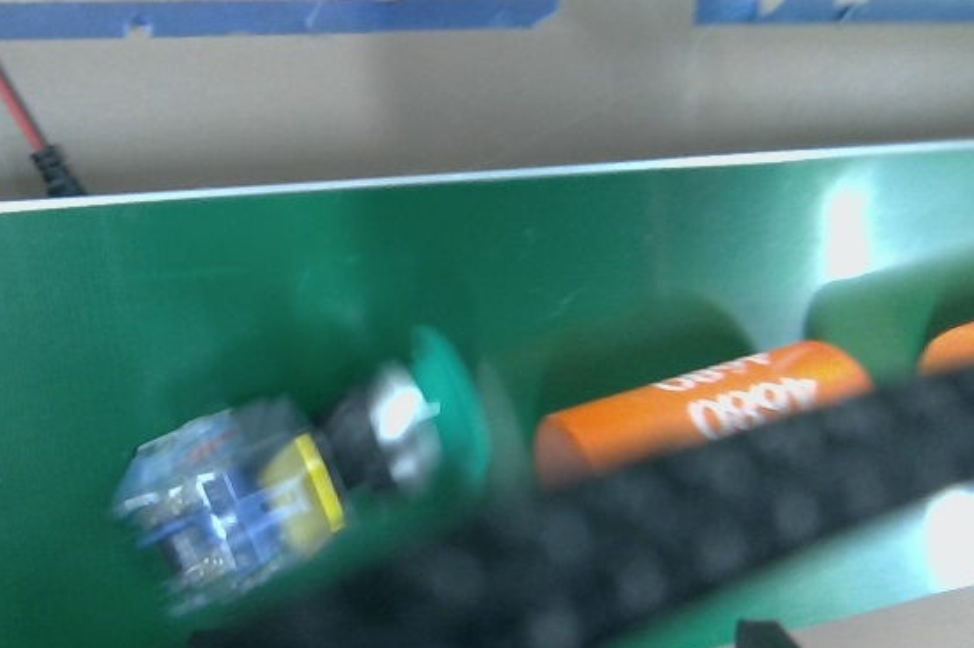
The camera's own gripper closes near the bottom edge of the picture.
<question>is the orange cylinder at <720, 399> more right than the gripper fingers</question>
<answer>Yep.</answer>
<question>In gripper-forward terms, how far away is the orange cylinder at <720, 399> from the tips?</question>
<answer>0.066 meters.</answer>
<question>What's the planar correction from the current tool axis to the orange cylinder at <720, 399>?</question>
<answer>Right by 0.070 meters and up by 0.037 meters.</answer>
